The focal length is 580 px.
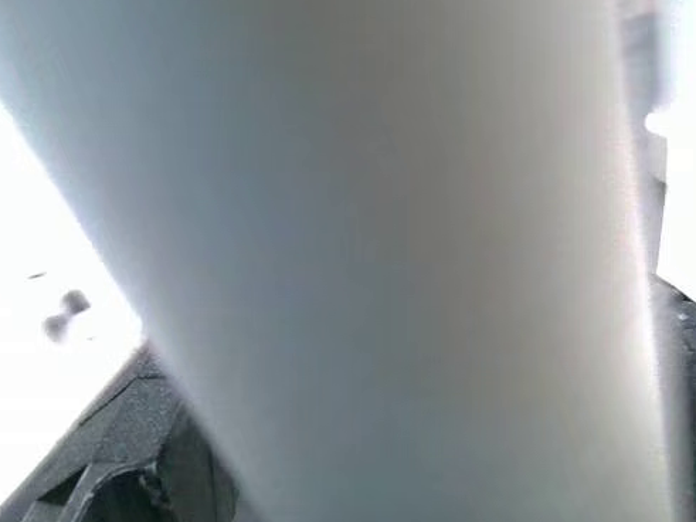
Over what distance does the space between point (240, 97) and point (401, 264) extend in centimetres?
1.5

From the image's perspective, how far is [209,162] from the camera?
3.8cm

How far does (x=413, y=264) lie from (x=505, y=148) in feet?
0.03

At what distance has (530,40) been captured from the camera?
36 millimetres

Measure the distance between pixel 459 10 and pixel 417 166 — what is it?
1.0 centimetres

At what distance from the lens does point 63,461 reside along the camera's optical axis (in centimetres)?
6.5

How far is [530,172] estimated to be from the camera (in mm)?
39

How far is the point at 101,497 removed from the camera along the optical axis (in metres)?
0.06

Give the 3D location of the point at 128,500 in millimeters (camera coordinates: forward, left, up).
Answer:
(63, 23, -25)

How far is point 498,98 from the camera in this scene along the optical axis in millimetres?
36

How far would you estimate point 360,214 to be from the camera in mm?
38

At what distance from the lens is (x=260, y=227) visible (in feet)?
0.13

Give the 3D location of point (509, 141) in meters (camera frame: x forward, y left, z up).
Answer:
(0.038, -0.011, 0.008)

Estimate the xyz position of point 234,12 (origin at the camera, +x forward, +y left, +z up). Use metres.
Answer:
(0.034, 0.007, 0.015)

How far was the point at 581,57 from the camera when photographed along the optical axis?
3.7 centimetres

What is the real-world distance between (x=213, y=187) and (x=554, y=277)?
0.083 feet

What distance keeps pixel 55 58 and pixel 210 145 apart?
0.01m
